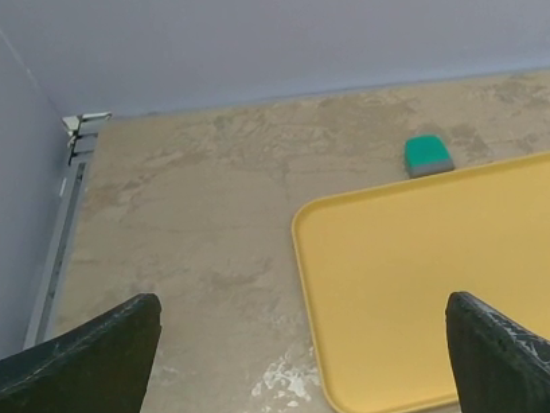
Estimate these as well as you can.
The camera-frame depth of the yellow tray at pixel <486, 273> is 0.458 meters.
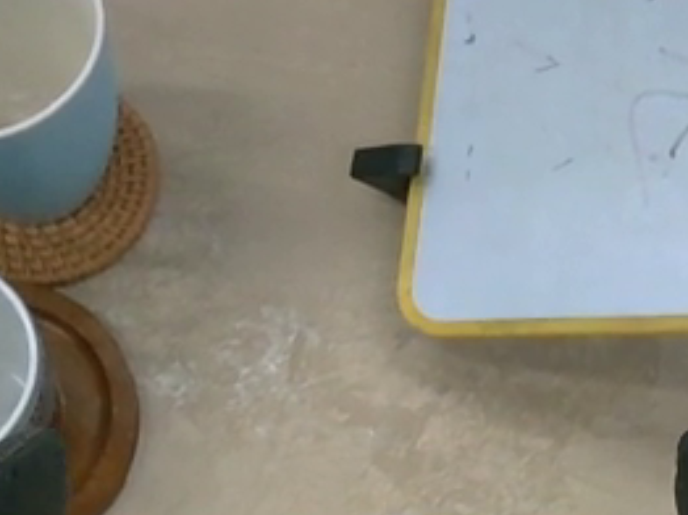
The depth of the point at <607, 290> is 0.369 meters.
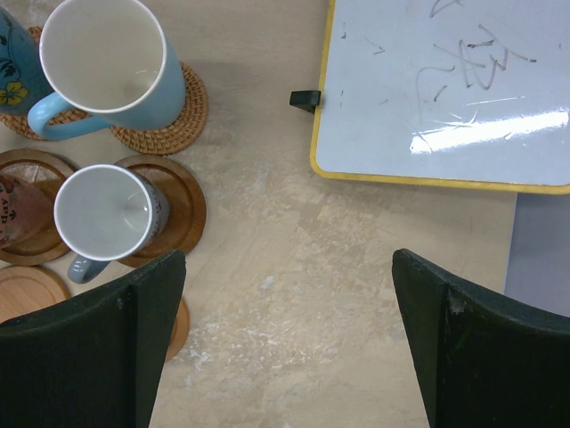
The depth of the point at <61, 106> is 0.237 meters.
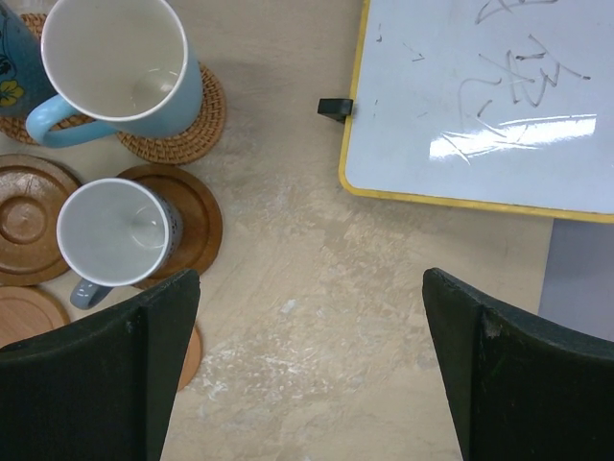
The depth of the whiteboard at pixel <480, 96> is 0.275 meters.
